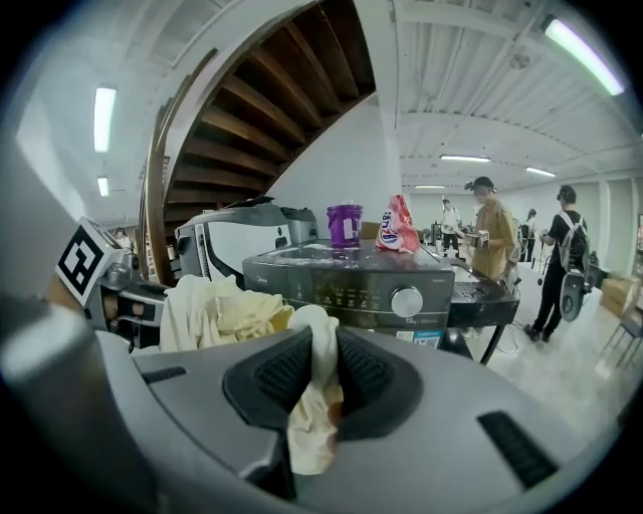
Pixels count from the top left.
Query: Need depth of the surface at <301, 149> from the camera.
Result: ~1612 millimeters
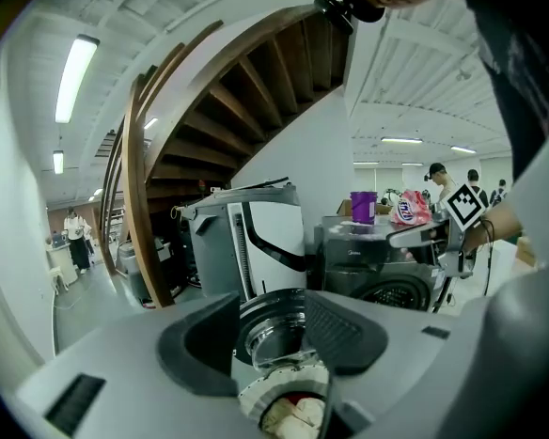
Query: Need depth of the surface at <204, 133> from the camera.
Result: ~996 millimeters
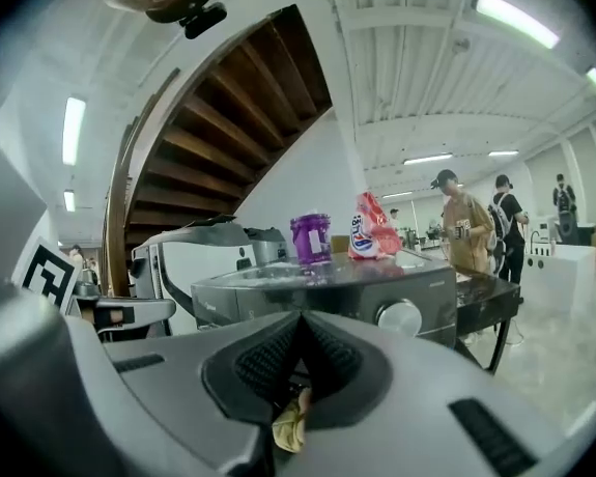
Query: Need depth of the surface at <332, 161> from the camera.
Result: ~1624 millimeters
